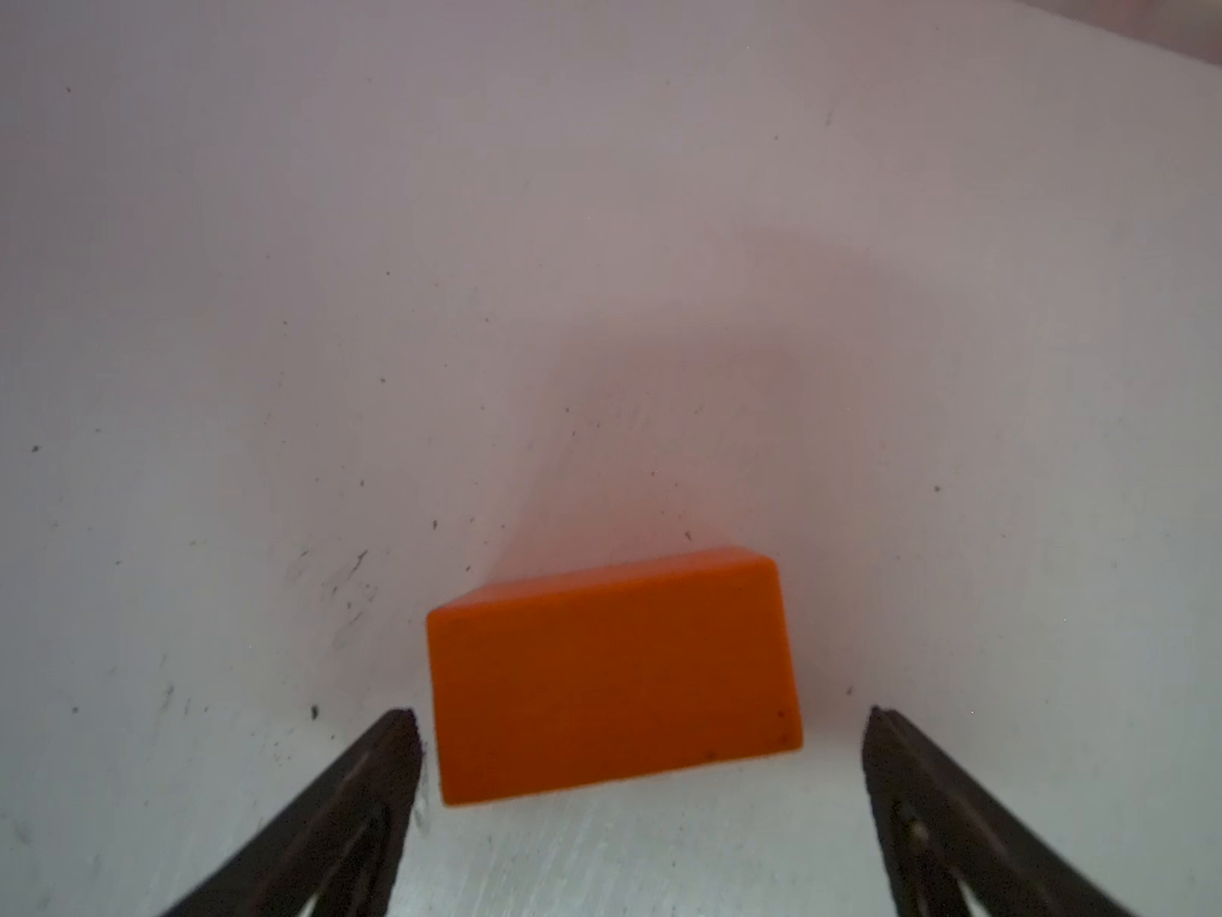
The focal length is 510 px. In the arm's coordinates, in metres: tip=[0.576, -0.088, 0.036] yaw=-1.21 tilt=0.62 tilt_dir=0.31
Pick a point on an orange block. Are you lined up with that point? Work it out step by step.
Orange block: at (610, 673)
Where the gripper would land, going straight down: (636, 740)
Error right in the picture ≈ -0.005 m
Error up in the picture ≈ 0.015 m
Picture right, in the arm's axes = (cos(yaw), sin(yaw)) = (cos(-1.21), sin(-1.21)) = (0.353, -0.936)
Picture up, in the arm's axes = (-sin(yaw), cos(yaw)) = (0.936, 0.353)
Move = error right × picture right + error up × picture up = -0.005 × (0.353, -0.936) + 0.015 × (0.936, 0.353) = (0.012, 0.010) m
Target = tip + move = (0.576, -0.088) + (0.012, 0.010) = (0.588, -0.078) m
Distance to move = √(0.012² + 0.010²) = 0.016 m
Lined up (within 0.02 m)? 0.016 < 0.02, so yes
